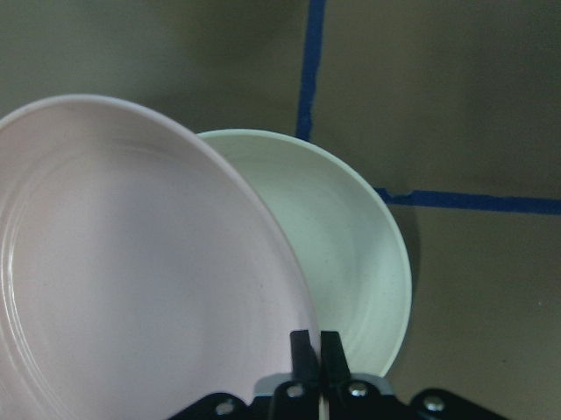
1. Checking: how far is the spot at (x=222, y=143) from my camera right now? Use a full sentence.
The range from the camera to the spot at (x=222, y=143) is 22.2 centimetres.
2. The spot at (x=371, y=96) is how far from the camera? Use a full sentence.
Measured from the camera, the spot at (x=371, y=96) is 24.2 centimetres away.
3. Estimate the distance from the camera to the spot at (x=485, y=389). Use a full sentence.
The camera sees the spot at (x=485, y=389) at a depth of 28.3 centimetres.
